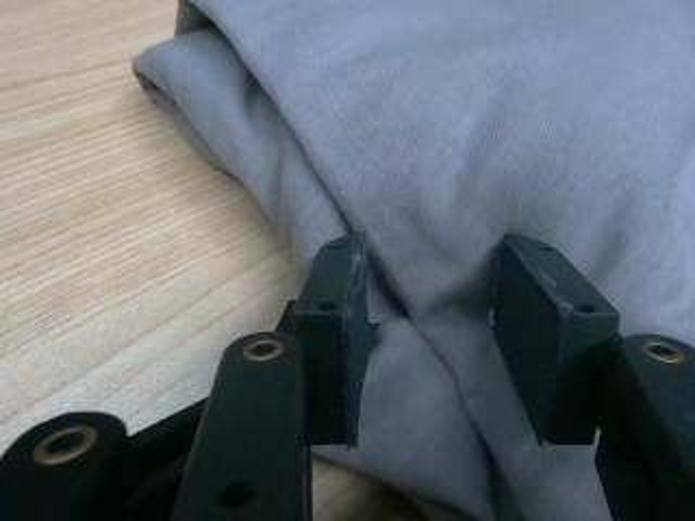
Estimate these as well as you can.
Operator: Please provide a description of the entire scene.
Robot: A piece of grey fabric with several folds lies on a light surface with a wood-grain pattern. In the foreground, the two black jaws of a gripper, with brass-coloured rings at their joints, are positioned at the fabric.
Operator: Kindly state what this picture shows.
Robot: The picture shows a black two-jawed gripper at a folded grey cloth on a light wood-grain surface.
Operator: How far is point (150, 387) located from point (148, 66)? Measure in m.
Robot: About 0.085 meters.
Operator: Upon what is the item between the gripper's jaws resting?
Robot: A wood-grain surface
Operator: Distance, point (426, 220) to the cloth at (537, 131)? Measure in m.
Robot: About 0.032 meters.
